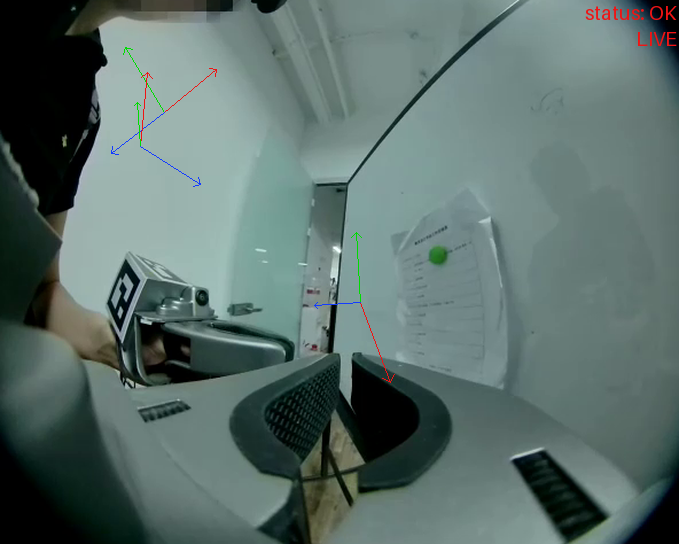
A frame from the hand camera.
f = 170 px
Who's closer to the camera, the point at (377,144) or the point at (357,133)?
the point at (377,144)
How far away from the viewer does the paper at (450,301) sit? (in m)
0.221 m
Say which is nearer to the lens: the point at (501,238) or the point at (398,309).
the point at (501,238)
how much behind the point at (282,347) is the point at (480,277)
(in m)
0.064 m
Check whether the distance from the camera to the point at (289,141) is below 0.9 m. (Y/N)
N
